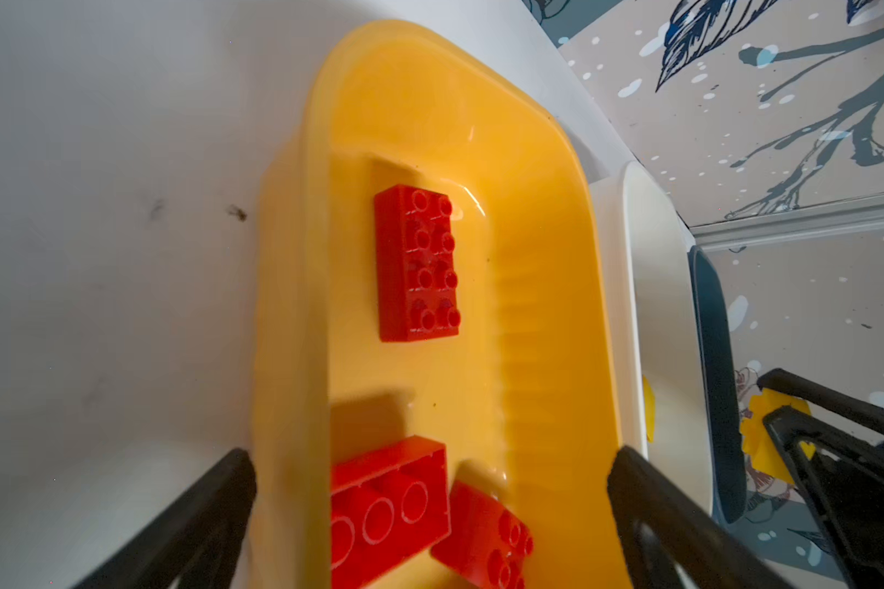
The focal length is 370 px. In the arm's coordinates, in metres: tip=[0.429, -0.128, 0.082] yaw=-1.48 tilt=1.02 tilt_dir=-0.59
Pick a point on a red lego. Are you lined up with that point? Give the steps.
Red lego: pixel (411, 211)
Spot straight below the gripper: (308, 429)
Gap right in the image ≈ 0.030 m
Gap up in the image ≈ 0.083 m
Image right, in the arm's axes = (cos(yaw), sin(yaw)) = (cos(-1.48), sin(-1.48)) = (0.091, -0.996)
Image up, in the arm's axes = (-sin(yaw), cos(yaw)) = (0.996, 0.091)
Move = gap right * image right + gap up * image up = 0.030 * (0.091, -0.996) + 0.083 * (0.996, 0.091) = (0.085, -0.022) m
New position = tip + move = (0.429, -0.128) + (0.085, -0.022) = (0.514, -0.150) m
Distance to move = sqrt(0.085^2 + (-0.022)^2) = 0.088 m
Lined up (within 0.02 m)? 0.088 >= 0.02, so no
